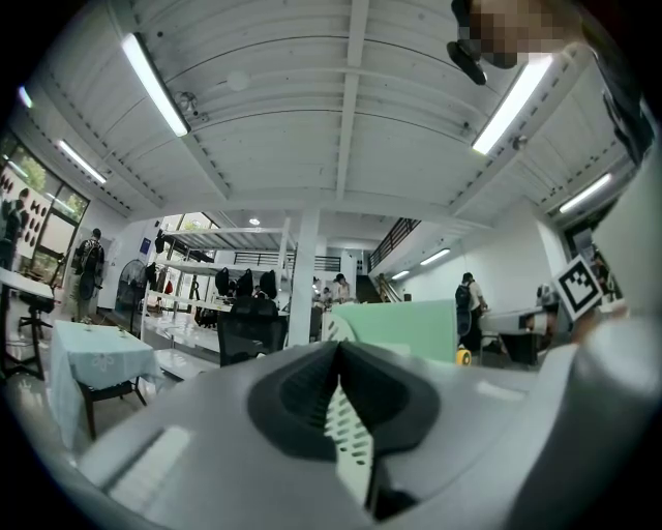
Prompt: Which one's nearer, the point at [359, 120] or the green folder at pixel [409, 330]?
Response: That would be the green folder at pixel [409, 330].

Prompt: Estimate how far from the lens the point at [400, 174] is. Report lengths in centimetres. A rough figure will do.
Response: About 191 centimetres from the camera.

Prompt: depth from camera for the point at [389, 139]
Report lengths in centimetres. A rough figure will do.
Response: It's about 144 centimetres away.

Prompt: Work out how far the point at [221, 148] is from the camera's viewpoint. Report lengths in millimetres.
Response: 1486 millimetres.

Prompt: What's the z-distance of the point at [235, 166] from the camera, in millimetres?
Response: About 1799 millimetres from the camera.

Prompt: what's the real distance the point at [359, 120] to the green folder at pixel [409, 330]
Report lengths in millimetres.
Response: I get 1918 millimetres.

